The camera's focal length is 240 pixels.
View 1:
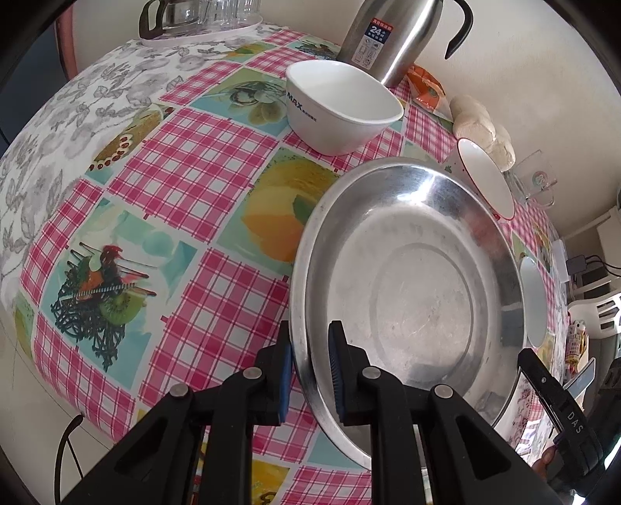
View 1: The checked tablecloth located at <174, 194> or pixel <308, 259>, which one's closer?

pixel <308, 259>

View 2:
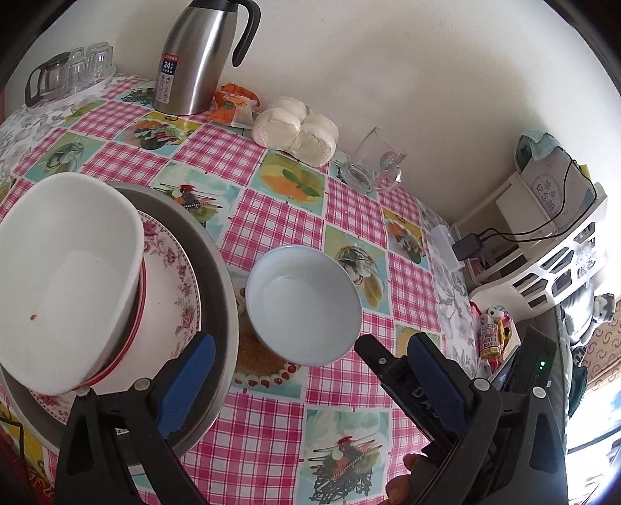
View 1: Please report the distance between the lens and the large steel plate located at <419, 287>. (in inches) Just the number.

6.6

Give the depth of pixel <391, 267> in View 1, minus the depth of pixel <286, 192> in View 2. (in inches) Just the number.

-6.9

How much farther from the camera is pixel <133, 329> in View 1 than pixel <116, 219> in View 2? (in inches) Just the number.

1.0

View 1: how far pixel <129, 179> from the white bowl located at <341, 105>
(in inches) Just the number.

9.5

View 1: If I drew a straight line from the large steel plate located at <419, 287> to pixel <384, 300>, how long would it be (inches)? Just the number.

1.4

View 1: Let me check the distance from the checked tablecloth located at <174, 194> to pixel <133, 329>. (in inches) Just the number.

4.3

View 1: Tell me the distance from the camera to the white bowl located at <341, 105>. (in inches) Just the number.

9.1

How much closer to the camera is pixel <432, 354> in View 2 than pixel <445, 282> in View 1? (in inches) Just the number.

3.6

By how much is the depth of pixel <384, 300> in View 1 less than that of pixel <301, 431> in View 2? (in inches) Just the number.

1.5

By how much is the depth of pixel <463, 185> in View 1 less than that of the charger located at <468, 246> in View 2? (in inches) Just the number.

10.6

